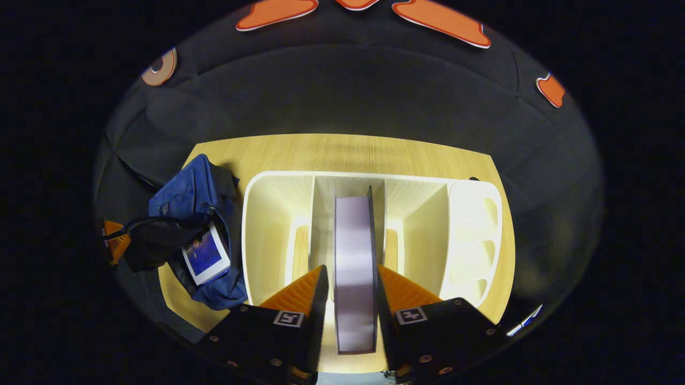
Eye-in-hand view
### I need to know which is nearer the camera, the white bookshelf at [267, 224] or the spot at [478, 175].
The closer one is the white bookshelf at [267, 224].

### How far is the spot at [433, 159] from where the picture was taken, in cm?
Close to 40.2 cm.

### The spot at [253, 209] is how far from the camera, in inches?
7.9 in.

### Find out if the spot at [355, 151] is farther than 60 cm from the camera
no

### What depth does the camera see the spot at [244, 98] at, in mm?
Estimated at 269 mm.

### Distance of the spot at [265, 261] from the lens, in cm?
Close to 22.9 cm.

